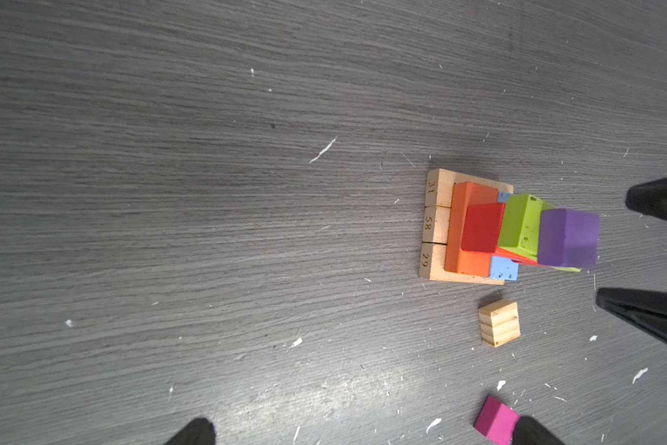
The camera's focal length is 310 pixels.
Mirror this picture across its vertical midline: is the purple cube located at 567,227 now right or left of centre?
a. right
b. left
b

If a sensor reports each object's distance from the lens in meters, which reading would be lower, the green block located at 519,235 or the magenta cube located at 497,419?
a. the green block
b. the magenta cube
a

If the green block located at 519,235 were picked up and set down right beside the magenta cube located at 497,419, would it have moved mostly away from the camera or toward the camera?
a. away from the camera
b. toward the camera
a

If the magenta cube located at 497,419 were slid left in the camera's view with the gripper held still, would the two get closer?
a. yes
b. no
a

